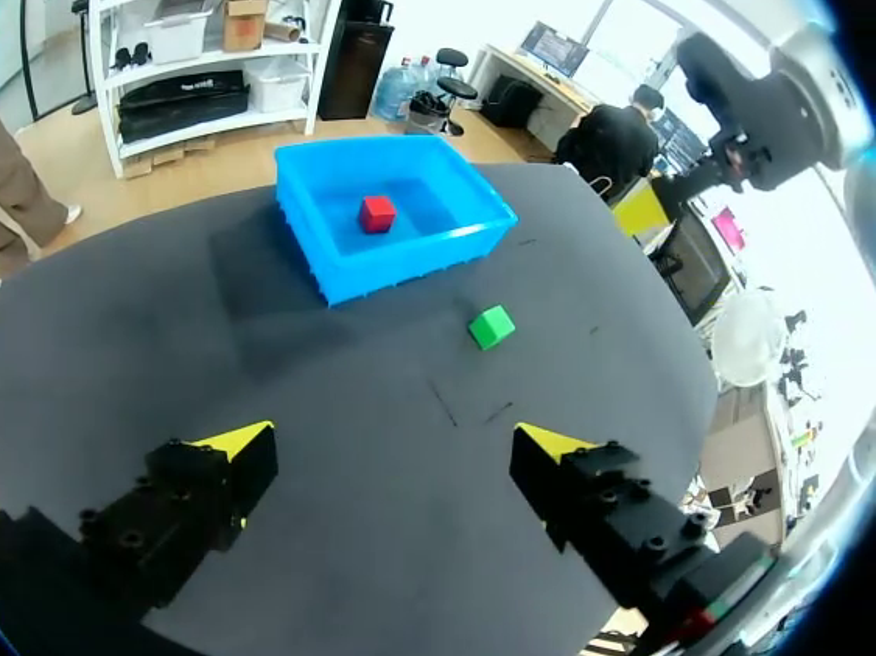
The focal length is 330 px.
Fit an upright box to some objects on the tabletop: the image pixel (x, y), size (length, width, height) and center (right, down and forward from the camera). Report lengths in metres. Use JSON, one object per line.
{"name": "green cube", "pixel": [494, 325], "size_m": [0.032, 0.030, 0.030], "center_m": [0.053, 0.002, 0.332]}

